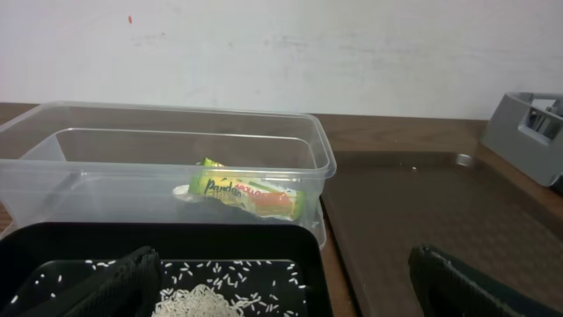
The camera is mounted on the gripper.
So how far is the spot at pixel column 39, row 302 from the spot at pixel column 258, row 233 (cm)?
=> roughly 18.6 cm
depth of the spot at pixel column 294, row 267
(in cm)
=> roughly 28.1 cm
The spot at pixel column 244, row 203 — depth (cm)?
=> roughly 27.2 cm
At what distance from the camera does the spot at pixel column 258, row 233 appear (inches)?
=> roughly 10.7 in
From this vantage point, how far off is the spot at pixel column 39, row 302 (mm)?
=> roughly 231 mm
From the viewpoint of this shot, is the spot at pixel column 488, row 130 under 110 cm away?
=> yes
